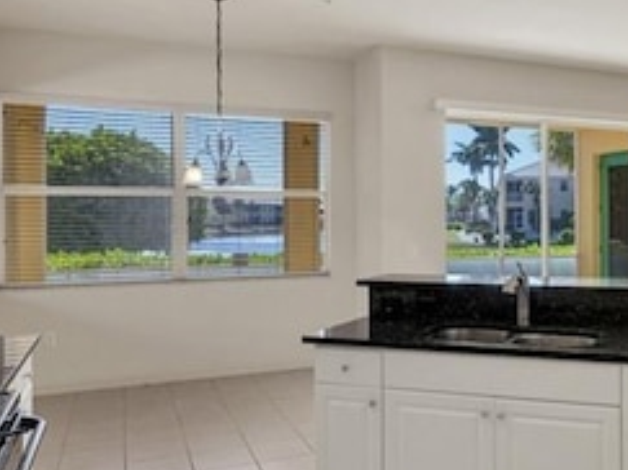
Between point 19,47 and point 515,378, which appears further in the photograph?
point 19,47

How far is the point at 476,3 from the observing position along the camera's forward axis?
177 inches

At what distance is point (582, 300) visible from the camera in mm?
3026

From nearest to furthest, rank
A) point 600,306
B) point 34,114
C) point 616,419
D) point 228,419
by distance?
point 616,419
point 600,306
point 228,419
point 34,114

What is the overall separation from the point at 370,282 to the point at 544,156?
12.1 feet

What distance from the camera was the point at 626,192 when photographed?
693 centimetres

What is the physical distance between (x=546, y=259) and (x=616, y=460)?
445 centimetres

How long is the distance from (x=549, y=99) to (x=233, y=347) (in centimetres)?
348

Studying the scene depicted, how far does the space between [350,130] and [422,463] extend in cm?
418

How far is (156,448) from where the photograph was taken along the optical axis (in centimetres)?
454

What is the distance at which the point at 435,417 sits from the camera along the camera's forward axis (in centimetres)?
267

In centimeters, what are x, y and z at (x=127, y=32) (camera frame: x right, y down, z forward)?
(-132, -152, 575)

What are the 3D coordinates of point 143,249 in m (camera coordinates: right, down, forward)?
(-1.29, 0.11, 6.20)

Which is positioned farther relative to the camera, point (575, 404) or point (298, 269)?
point (298, 269)

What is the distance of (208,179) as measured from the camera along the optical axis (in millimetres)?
6253

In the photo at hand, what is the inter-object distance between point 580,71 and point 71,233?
4512 mm

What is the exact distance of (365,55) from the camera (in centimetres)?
608

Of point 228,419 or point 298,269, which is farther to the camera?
point 298,269

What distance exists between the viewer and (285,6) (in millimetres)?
4825

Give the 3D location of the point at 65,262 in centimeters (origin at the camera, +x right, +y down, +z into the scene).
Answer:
(-182, 20, 603)

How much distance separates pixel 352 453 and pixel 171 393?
3.19 m

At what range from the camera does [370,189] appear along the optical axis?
603cm

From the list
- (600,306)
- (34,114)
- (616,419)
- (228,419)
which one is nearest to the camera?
(616,419)
